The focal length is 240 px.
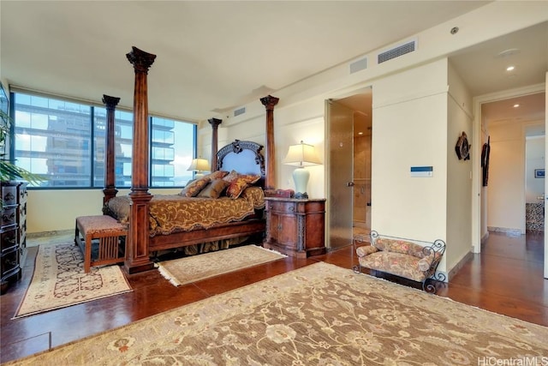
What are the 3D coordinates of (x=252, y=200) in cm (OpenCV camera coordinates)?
(-39, 30, 428)

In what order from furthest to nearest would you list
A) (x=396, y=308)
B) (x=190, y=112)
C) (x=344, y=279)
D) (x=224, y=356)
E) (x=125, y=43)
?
(x=190, y=112), (x=125, y=43), (x=344, y=279), (x=396, y=308), (x=224, y=356)

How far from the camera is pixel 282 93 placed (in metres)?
4.60

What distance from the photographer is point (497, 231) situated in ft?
17.7

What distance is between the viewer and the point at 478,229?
3824 millimetres

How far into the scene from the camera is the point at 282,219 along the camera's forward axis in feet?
12.5

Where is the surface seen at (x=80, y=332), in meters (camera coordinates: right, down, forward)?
(-1.35, 1.04, 1.69)

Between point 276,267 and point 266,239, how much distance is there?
1.01m

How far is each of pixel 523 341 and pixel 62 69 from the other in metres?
6.23

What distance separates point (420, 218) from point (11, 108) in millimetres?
7149

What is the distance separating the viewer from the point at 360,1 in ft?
7.76

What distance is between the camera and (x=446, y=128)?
265 cm

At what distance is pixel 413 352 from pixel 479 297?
129cm

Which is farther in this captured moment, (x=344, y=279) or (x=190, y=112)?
(x=190, y=112)

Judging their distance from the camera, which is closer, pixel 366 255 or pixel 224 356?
pixel 224 356

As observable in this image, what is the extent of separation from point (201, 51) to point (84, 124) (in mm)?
3864

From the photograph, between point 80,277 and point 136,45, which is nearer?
point 80,277

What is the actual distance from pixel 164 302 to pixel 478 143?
488 cm

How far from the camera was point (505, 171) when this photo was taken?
5.29 metres

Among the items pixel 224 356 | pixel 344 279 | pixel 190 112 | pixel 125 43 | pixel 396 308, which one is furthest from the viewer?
pixel 190 112

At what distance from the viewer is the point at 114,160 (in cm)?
478

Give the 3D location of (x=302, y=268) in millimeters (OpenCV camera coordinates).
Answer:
(354, 1057, 2986)

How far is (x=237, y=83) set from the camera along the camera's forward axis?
4402mm
